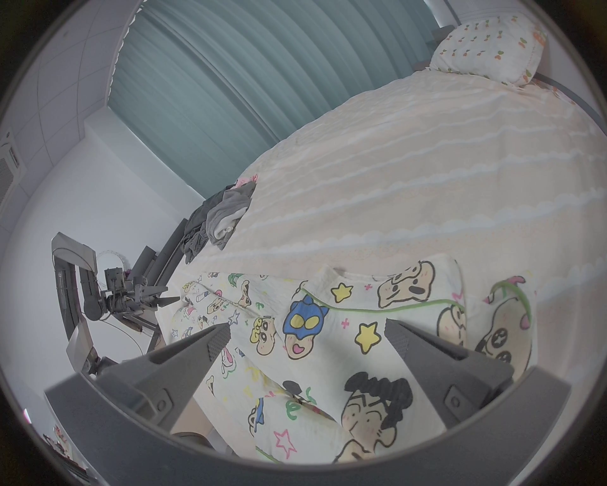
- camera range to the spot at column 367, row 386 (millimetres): 74
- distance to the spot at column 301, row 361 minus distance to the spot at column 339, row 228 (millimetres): -106
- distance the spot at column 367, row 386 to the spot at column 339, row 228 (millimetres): 178
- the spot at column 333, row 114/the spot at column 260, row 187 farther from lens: spot at column 333, row 114
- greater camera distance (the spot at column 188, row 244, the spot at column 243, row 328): spot at column 188, row 244
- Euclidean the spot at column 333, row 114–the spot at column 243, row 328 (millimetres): 1053
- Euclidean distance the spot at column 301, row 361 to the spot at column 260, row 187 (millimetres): 629
